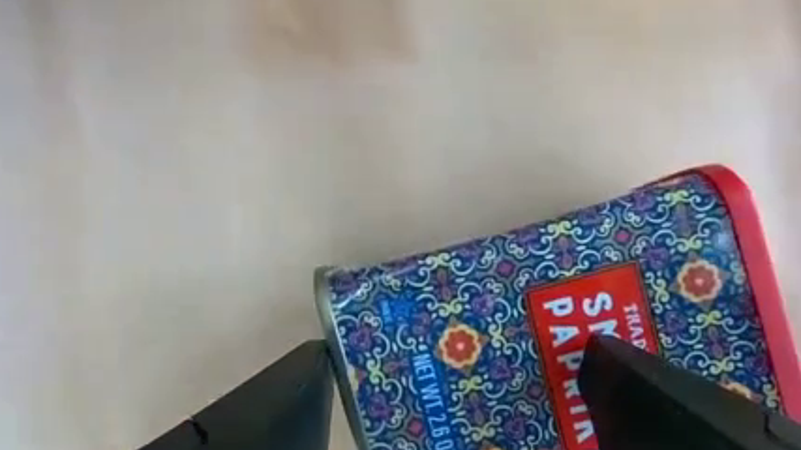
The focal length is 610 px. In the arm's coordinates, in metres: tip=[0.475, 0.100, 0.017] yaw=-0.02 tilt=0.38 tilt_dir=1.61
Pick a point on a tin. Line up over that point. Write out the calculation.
Tin: pixel (569, 385)
Going straight down, the gripper lands at: (474, 369)
Gap right in the image ~ 0.015 m
Gap up in the image ~ -0.002 m
Image right, in the arm's axes = (cos(yaw), sin(yaw)) = (cos(-0.02), sin(-0.02)) = (1.000, -0.020)
Image up, in the arm's axes = (-sin(yaw), cos(yaw)) = (0.020, 1.000)
Move = gap right * image right + gap up * image up = 0.015 * (1.000, -0.020) + (-0.002) * (0.020, 1.000) = (0.015, -0.002) m
Target = tip + move = (0.475, 0.100) + (0.015, -0.002) = (0.490, 0.098) m
Length of the move = sqrt(0.015**2 + (-0.002)**2) = 0.015 m
Lined up before the move (within 0.02 m)? 0.015 < 0.02, so yes
